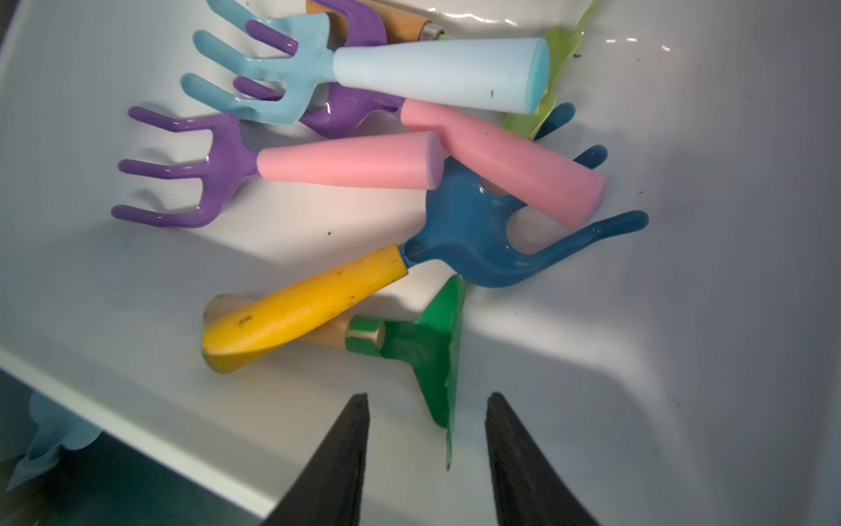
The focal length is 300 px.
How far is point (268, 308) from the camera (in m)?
0.131
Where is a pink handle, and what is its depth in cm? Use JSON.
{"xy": [346, 160], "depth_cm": 13.8}
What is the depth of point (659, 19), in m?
0.135
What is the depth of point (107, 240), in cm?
17.0
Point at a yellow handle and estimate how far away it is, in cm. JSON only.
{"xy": [310, 304], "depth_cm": 13.1}
